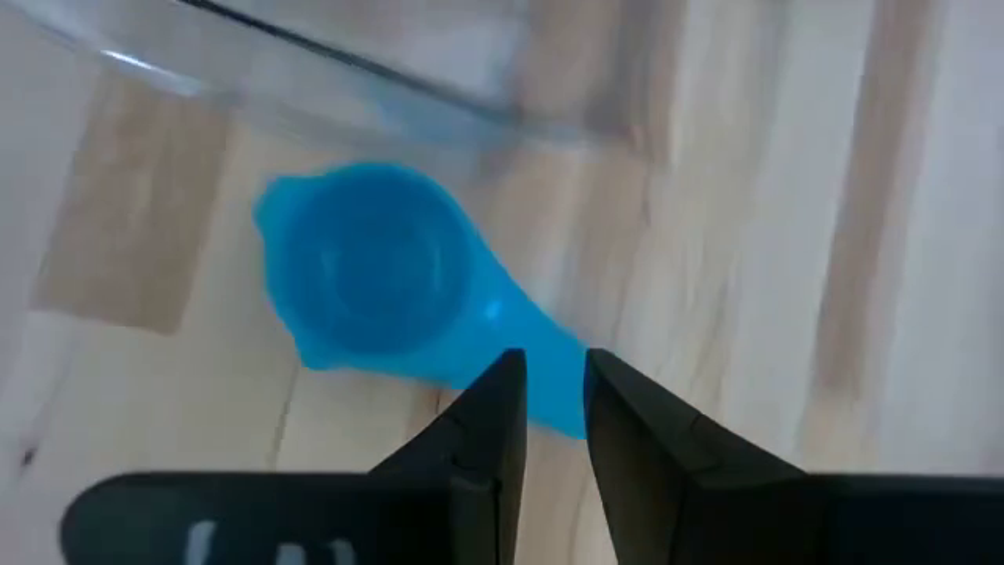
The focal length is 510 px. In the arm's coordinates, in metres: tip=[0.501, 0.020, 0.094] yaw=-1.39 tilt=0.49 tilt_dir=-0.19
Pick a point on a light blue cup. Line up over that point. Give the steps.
Light blue cup: pixel (399, 300)
Where the gripper would land: (488, 354)
Offset right in the picture ≈ -0.036 m
Offset up in the picture ≈ 0.020 m
Picture right, in the arm's axes = (cos(yaw), sin(yaw)) = (cos(-1.39), sin(-1.39)) = (0.180, -0.984)
Picture up, in the arm's axes = (-sin(yaw), cos(yaw)) = (0.984, 0.180)
Move = offset right * picture right + offset up * picture up = -0.036 * (0.180, -0.984) + 0.020 * (0.984, 0.180) = (0.013, 0.039) m
Goal = tip + move = (0.501, 0.020) + (0.013, 0.039) = (0.514, 0.059) m
Distance to move = sqrt(0.013^2 + 0.039^2) = 0.041 m
Lined up before moving (within 0.02 m)? 0.041 >= 0.02, so no
